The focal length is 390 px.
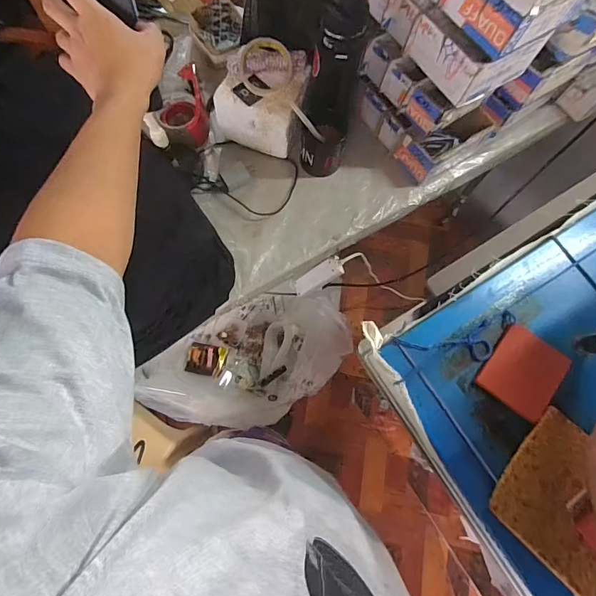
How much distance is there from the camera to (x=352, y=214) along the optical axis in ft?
2.424

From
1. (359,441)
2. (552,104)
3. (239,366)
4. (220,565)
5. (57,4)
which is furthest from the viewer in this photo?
(359,441)

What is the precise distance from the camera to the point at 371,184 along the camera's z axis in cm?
76.0

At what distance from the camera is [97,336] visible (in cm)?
26.7

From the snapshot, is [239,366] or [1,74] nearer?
[1,74]

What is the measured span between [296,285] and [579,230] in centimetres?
51.6

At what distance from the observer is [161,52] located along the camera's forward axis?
42.3 cm

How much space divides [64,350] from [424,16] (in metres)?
0.649

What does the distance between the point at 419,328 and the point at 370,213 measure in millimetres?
321

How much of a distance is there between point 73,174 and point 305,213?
453 millimetres

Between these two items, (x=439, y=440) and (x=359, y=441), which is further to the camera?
(x=359, y=441)

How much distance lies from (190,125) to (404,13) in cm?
41.8

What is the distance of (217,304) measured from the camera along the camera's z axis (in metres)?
0.647

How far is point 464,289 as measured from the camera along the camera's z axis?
514mm

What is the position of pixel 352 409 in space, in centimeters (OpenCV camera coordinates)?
(18.8, 38.2, 139.2)

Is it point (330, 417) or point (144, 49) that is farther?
point (330, 417)

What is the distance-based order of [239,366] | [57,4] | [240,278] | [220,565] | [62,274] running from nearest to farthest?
[220,565]
[62,274]
[57,4]
[240,278]
[239,366]

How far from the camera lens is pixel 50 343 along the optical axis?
23.1 cm

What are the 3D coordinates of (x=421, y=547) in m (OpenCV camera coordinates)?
(0.390, 0.787, 1.298)

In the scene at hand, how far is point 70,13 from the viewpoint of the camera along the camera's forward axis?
1.278ft

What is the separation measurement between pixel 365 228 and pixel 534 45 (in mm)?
380

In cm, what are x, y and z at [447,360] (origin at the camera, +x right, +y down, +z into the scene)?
(17.9, 7.4, 47.9)

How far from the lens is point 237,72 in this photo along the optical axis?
2.171ft
